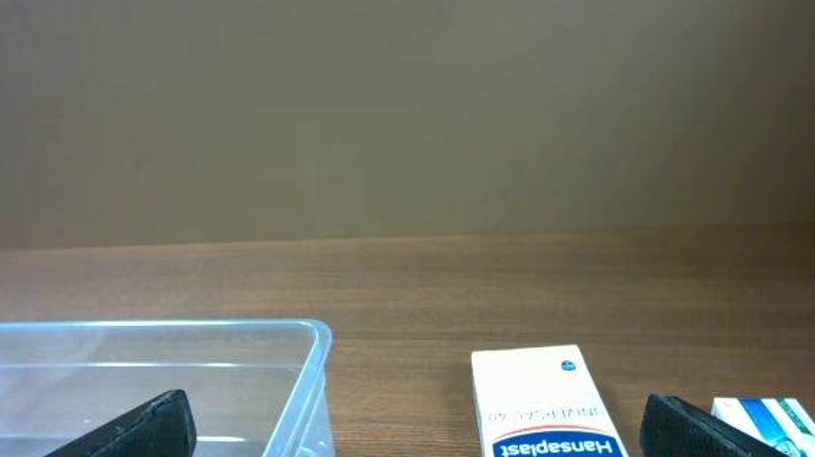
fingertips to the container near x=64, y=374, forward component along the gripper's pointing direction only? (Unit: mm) 179
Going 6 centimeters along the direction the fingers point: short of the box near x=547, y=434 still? Yes
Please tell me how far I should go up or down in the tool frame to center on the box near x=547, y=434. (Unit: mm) down: 148
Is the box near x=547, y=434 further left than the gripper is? No
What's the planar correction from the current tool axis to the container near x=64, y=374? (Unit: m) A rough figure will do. left: 0.25, down: 0.14
